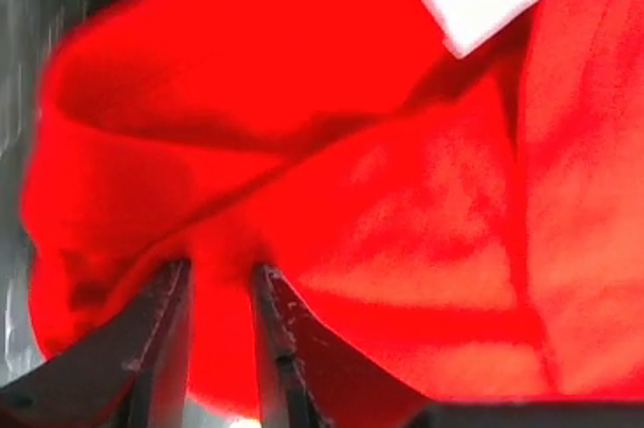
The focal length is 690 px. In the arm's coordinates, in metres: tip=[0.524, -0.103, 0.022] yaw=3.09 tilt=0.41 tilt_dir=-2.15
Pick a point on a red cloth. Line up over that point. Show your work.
Red cloth: at (546, 214)
Going straight down, the gripper lands at: (218, 279)
Gap right in the image ≈ 0.068 m
Gap up in the image ≈ 0.016 m
Image right, in the arm's axes = (cos(yaw), sin(yaw)) = (cos(3.09), sin(3.09)) = (-0.999, 0.052)
Image up, in the arm's axes = (-sin(yaw), cos(yaw)) = (-0.052, -0.999)
Move = gap right * image right + gap up * image up = 0.068 * (-0.999, 0.052) + 0.016 * (-0.052, -0.999) = (-0.069, -0.012) m
Target = tip + move = (0.524, -0.103) + (-0.069, -0.012) = (0.455, -0.115) m
Length of the move = sqrt((-0.069)^2 + (-0.012)^2) = 0.070 m
Lined up before the move (within 0.02 m)? 0.070 >= 0.02, so no
